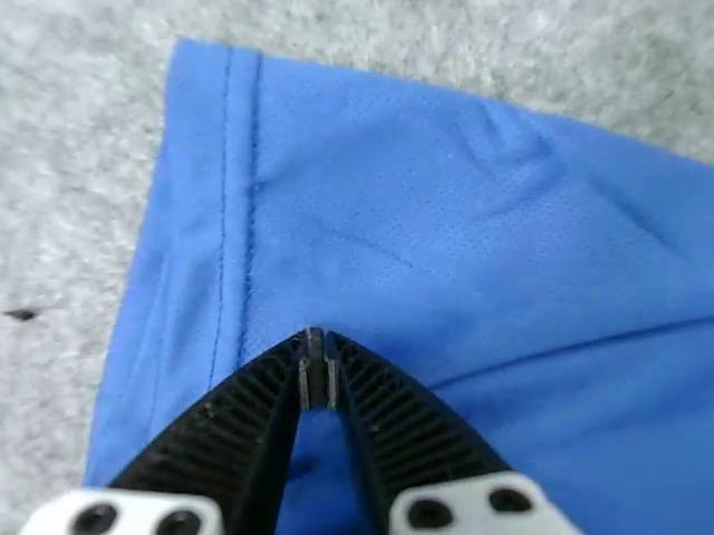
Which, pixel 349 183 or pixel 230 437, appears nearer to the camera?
pixel 230 437

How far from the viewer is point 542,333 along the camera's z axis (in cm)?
12.0

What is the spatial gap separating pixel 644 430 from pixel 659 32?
0.301ft

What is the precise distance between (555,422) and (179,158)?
0.354 ft

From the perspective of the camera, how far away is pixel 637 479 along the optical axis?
0.408 ft

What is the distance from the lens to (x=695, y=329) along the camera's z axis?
0.390 feet

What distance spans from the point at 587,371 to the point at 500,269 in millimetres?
33

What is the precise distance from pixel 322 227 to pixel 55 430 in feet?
0.28

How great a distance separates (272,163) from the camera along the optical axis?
113 mm

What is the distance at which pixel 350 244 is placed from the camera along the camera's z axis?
0.387 ft

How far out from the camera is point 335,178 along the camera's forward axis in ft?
0.38

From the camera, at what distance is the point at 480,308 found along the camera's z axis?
0.12 m

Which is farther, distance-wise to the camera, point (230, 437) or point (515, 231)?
point (515, 231)

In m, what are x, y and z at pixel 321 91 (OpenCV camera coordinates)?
(-0.005, -0.037, 0.110)

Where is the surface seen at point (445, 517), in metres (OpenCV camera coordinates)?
(0.015, 0.037, 0.074)

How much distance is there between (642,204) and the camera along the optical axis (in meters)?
0.12

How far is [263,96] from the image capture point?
0.361 ft

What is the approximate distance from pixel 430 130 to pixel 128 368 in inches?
3.55

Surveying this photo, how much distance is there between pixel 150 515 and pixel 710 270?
0.12 meters

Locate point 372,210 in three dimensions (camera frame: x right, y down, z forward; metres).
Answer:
(0.006, -0.012, 0.116)
